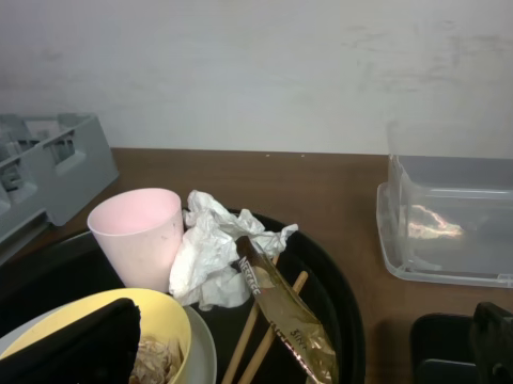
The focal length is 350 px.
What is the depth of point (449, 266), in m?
0.348
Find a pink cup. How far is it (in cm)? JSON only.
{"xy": [136, 220], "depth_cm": 33.4}
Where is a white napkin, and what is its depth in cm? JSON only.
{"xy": [206, 282], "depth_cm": 31.3}
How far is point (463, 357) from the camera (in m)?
0.260
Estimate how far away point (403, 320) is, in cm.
30.1
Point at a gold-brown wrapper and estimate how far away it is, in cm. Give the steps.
Position in the image: (295, 323)
Edges: (270, 323), (301, 300)
Size in pixels = √((301 − 270)² + (323 − 300)²) = 39 px
Actual size ≈ 3.1 cm
Depth = focal length × actual size ÷ size in pixels = 350 × 3.1 ÷ 39 = 27.8 cm
